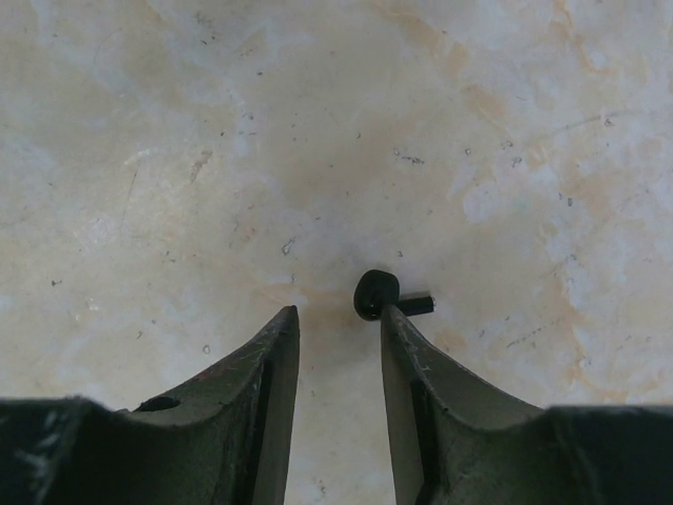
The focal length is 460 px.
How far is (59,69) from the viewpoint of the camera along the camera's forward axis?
136 mm

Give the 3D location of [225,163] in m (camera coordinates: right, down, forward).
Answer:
(-0.036, -0.029, 0.149)

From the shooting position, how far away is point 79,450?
3.3 centimetres

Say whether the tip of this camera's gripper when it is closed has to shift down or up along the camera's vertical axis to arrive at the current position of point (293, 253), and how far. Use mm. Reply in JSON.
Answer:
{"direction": "up", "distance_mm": 21}

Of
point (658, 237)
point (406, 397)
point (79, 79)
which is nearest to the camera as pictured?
point (406, 397)

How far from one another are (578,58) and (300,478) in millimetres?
189

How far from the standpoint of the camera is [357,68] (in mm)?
148

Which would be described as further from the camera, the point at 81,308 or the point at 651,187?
the point at 651,187

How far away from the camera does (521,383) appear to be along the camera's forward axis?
0.607 feet

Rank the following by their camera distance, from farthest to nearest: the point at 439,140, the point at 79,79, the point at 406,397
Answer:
the point at 439,140 → the point at 79,79 → the point at 406,397

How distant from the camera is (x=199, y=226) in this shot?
152 millimetres

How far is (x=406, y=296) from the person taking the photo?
0.169m

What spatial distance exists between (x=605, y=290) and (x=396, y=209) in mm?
96

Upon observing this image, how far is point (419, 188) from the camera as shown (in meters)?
0.160

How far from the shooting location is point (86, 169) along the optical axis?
143mm

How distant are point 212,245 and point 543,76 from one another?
0.130m

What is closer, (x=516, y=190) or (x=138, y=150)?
(x=138, y=150)

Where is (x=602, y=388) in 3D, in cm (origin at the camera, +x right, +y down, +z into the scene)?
(11.6, 5.9, 19.3)

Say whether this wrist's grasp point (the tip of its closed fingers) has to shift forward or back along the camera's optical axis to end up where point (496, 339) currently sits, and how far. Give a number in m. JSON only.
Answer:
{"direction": "forward", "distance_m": 0.030}

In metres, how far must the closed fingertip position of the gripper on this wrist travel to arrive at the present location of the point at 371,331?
0.025

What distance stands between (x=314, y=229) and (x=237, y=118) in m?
0.044

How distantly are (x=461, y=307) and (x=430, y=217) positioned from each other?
0.125ft

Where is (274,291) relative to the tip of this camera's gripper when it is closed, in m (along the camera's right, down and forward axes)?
(-0.023, -0.008, 0.012)

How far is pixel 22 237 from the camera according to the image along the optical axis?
0.475 ft

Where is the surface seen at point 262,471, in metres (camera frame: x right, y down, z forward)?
(-0.013, 0.039, 0.081)

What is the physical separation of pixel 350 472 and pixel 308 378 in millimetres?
46
